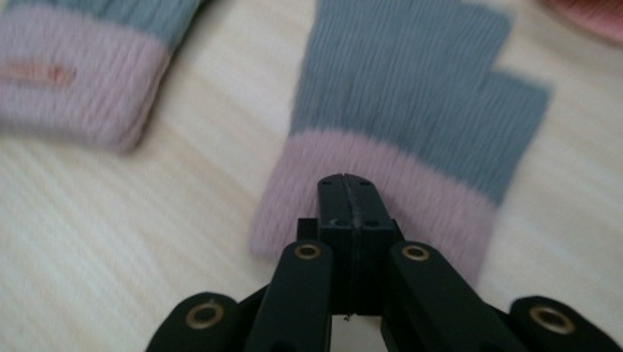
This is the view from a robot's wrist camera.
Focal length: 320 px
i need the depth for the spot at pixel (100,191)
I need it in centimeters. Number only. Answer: 13.2
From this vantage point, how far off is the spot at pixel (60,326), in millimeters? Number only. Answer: 117
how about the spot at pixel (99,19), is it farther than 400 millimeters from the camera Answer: no
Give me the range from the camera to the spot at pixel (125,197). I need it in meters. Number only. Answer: 0.132
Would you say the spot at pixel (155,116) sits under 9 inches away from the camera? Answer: yes
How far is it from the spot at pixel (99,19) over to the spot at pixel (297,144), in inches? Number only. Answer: 4.1
